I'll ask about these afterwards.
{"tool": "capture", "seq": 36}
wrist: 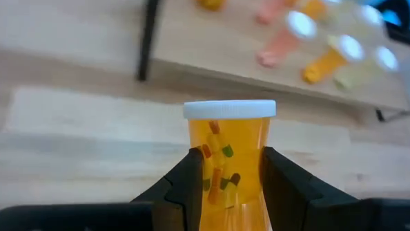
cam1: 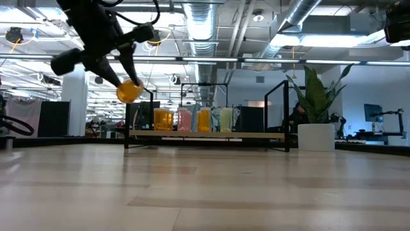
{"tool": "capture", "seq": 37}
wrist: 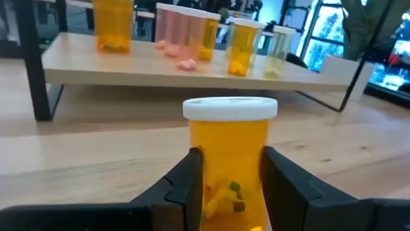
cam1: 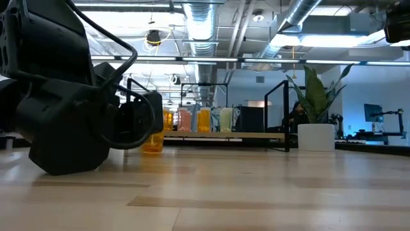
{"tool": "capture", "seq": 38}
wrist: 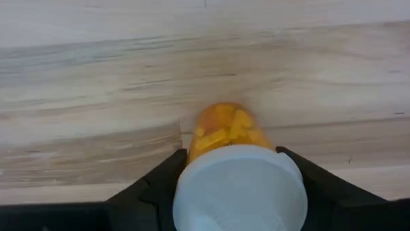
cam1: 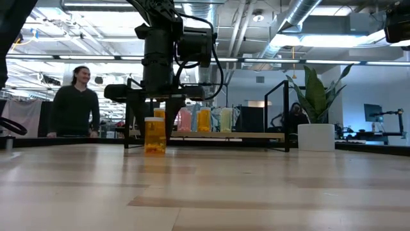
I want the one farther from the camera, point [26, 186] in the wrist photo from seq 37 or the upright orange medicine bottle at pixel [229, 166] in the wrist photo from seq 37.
Point [26, 186] in the wrist photo from seq 37.
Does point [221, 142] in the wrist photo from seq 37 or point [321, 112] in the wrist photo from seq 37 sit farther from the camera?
Point [321, 112] in the wrist photo from seq 37.
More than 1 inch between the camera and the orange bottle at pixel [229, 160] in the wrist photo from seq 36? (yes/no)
Yes.
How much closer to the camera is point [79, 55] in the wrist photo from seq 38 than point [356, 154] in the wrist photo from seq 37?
3.6 inches.
